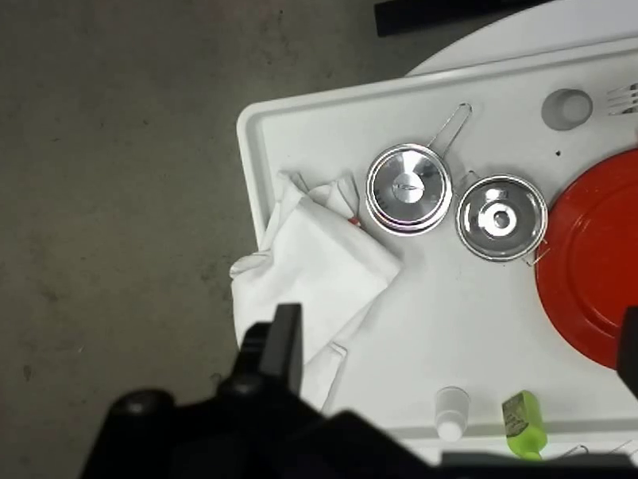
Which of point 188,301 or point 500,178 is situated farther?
point 188,301

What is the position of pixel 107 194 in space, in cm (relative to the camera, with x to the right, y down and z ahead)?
(-59.2, -12.5, 167.4)

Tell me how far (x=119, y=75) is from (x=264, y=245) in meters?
1.082

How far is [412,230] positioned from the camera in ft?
2.203

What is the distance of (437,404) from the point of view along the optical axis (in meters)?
0.714

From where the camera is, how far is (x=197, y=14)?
1516 millimetres

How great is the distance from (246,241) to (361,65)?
551mm

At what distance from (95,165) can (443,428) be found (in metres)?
1.328

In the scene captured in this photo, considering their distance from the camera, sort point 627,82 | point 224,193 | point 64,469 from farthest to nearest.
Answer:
point 64,469 > point 224,193 > point 627,82

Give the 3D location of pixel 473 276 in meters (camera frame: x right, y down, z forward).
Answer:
(0.185, 0.044, 0.689)

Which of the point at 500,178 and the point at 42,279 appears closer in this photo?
the point at 500,178

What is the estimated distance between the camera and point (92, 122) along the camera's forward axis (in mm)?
1641

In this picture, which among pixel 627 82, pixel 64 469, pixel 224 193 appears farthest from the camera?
pixel 64 469

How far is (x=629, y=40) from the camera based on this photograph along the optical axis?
23.49 inches

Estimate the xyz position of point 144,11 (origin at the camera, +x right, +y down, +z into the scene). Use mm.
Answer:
(-449, -587, 1549)

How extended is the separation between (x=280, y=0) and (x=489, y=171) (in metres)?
0.986

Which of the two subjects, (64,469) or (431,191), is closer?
(431,191)

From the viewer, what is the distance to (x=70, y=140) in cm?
166.8

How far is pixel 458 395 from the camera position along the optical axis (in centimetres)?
71.5

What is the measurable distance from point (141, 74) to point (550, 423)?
52.47 inches

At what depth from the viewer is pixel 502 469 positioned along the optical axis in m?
0.081

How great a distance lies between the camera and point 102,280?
1731mm

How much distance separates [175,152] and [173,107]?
0.116m
